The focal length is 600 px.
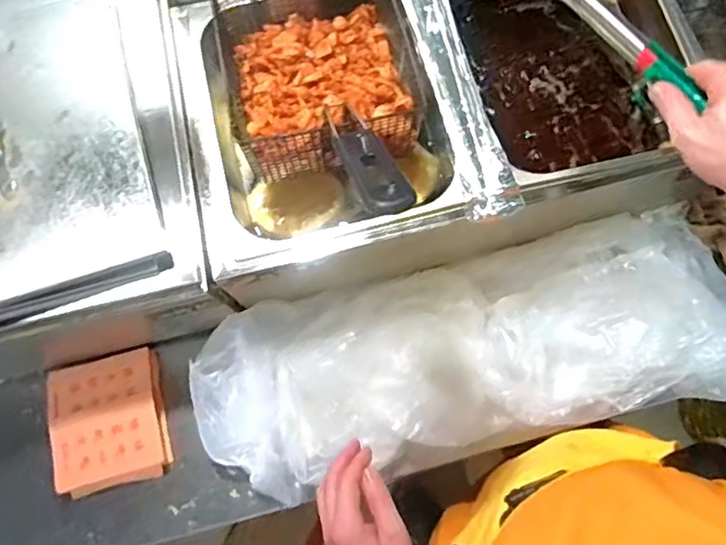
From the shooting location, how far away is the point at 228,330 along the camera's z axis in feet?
2.279

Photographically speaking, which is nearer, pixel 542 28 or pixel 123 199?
pixel 123 199

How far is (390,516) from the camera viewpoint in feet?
1.820

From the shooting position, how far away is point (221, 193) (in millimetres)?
621

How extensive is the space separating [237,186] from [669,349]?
524 mm

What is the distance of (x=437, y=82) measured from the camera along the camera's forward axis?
0.642 metres

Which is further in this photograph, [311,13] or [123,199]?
[311,13]

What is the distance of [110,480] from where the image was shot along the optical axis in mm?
706

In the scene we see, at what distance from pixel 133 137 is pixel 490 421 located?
0.485m

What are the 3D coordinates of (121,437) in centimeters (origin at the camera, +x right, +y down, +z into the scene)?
(-27.1, 18.4, 70.7)

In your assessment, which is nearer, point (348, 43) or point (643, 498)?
point (643, 498)

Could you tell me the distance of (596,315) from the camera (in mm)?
709

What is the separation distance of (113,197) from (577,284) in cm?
52.9

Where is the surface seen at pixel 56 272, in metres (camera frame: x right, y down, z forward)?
(-0.284, -0.002, 0.572)

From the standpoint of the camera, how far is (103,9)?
666mm

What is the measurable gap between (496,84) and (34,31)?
1.737ft

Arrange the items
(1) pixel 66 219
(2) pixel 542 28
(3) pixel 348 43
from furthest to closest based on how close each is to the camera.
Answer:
(2) pixel 542 28
(3) pixel 348 43
(1) pixel 66 219

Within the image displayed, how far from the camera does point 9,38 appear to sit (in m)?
0.662

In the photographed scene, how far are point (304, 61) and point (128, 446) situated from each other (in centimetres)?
47.7

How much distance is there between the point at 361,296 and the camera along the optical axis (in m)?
0.720

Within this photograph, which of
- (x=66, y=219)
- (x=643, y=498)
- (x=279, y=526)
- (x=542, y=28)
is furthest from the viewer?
(x=279, y=526)

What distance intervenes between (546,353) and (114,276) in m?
0.481

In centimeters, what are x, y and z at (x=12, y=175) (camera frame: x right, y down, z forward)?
(-33.6, -9.6, 58.7)
